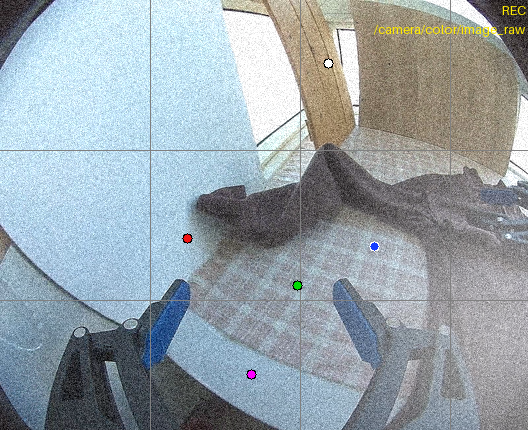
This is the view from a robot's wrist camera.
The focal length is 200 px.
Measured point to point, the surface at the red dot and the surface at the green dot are 0.143 metres apart.
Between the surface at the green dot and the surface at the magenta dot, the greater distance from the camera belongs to the surface at the green dot.
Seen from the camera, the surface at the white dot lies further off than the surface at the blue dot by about 0.097 metres.
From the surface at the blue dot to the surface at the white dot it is 0.404 metres.
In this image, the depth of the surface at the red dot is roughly 0.235 metres.
